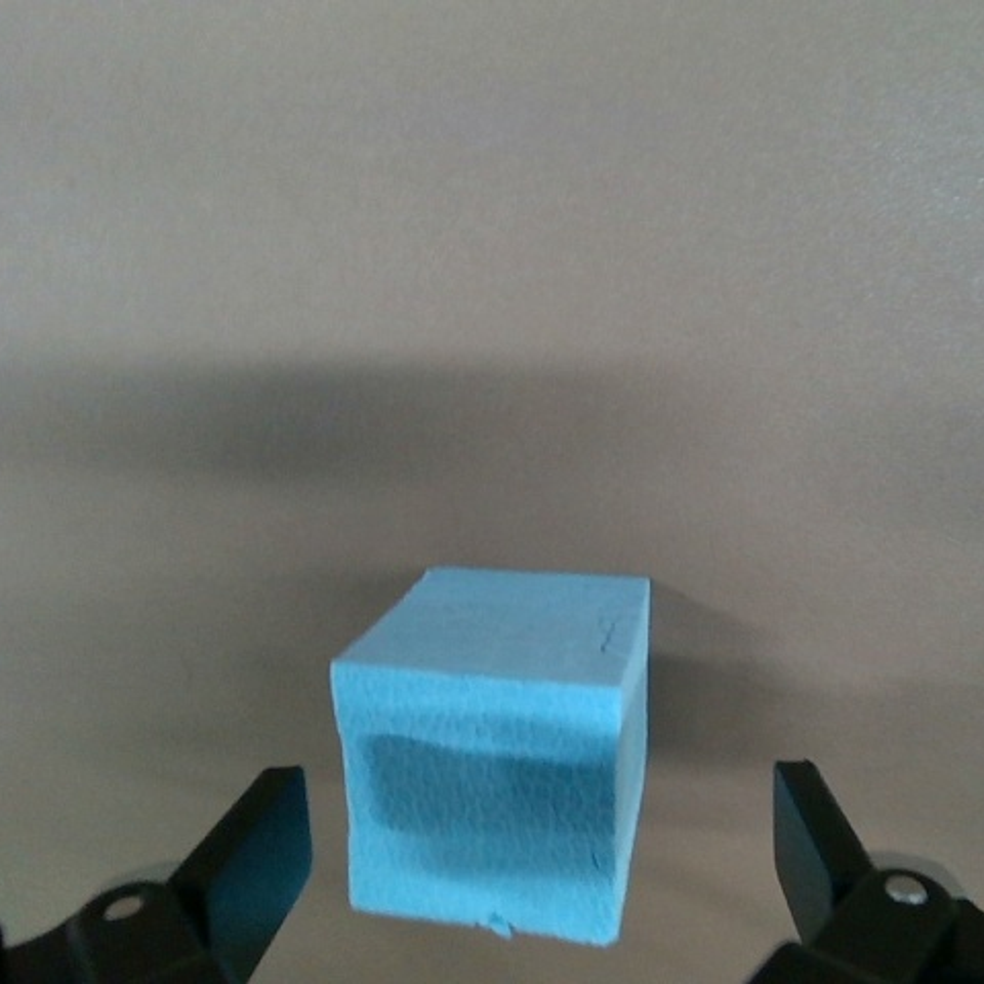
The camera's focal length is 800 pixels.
(1) I want to know how far the blue block at (493, 698) is from the camera. In centimetres, please.
Solution: roughly 14.4 cm
(2) How much should the claw move across and up or down to aim at the blue block at (493, 698)? In centimetres, please.
Solution: 0.8 cm left and 2.5 cm up
